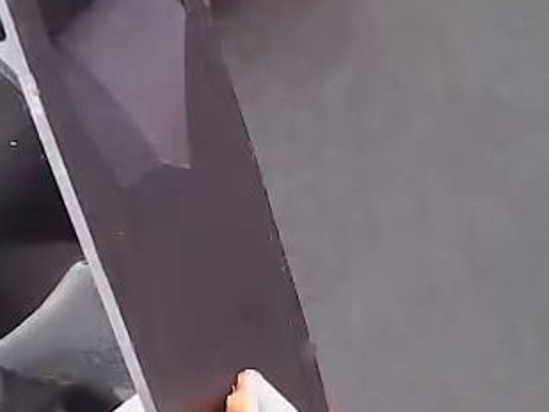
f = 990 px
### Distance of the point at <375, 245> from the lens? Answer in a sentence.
I'd estimate 39.8 cm.

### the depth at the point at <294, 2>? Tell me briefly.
40.8 cm from the camera.

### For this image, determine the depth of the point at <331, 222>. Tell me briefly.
About 40.5 cm.

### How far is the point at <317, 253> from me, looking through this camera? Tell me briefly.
40.8 cm or so.

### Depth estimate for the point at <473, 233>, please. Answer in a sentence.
That's 38.2 cm.

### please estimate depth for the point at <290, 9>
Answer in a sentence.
It's roughly 40.8 cm from the lens.

